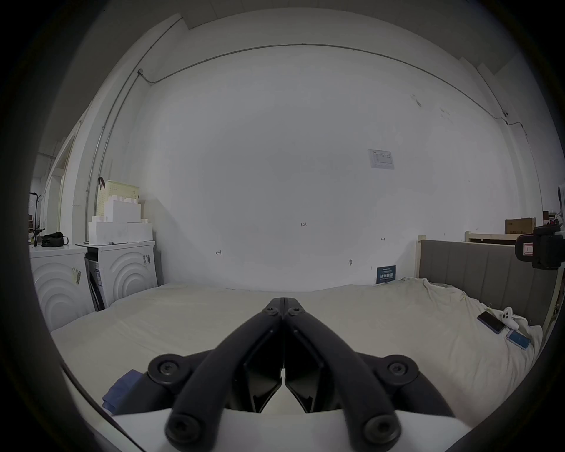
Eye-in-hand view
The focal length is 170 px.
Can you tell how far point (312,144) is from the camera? 1.167m
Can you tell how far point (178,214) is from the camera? 1.245m
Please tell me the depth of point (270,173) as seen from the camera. 1.188m
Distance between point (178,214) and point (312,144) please 1.247m
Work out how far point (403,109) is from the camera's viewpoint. 1.101m
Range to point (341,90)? 1.152m
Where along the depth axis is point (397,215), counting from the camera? 1.106m
